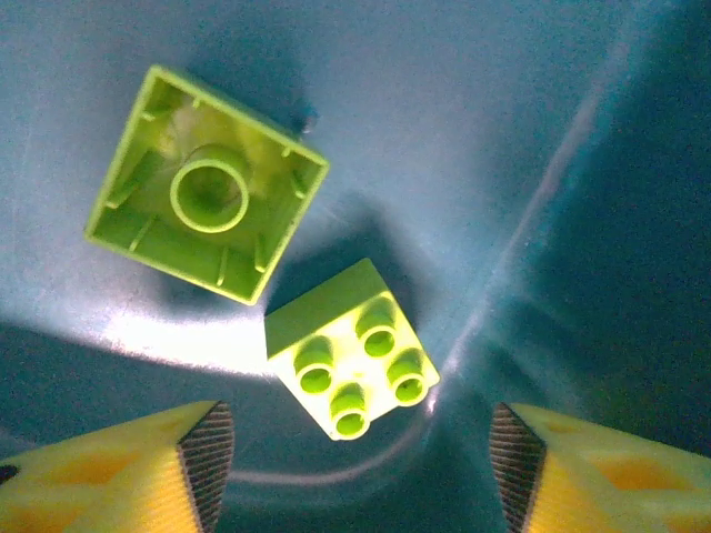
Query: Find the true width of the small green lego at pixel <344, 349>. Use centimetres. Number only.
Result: 3.1
